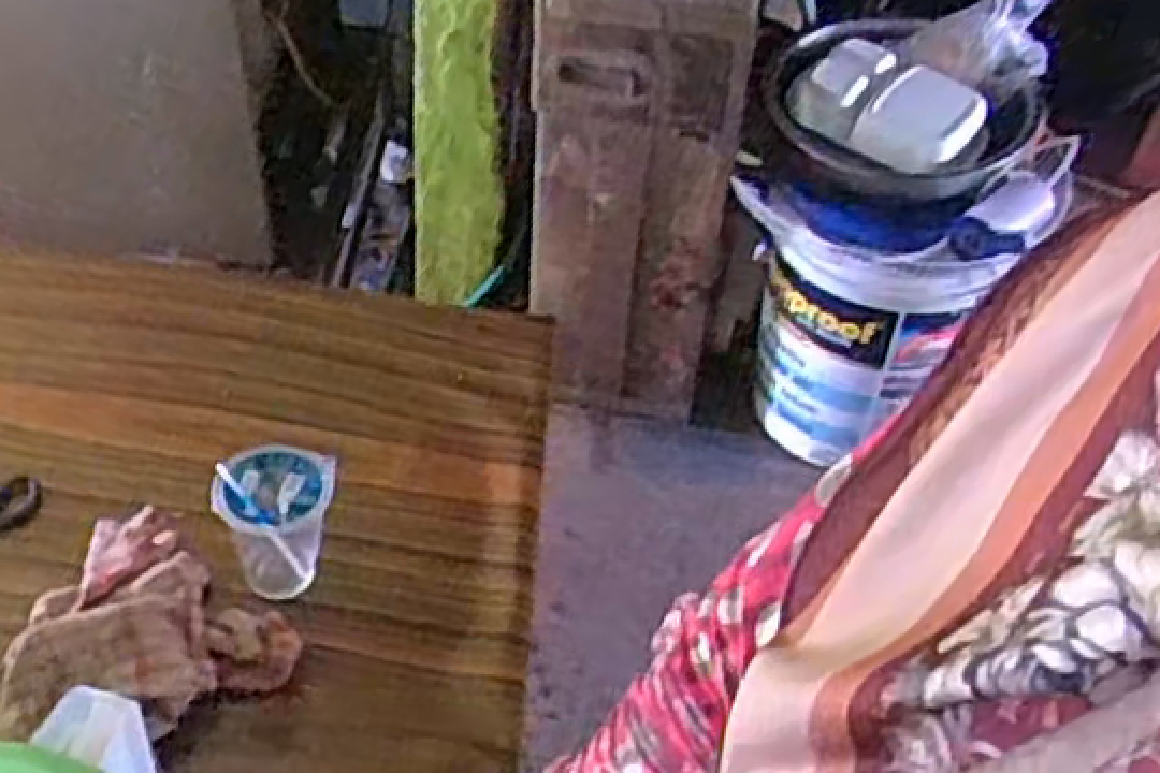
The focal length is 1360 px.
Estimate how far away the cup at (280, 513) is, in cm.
88.8
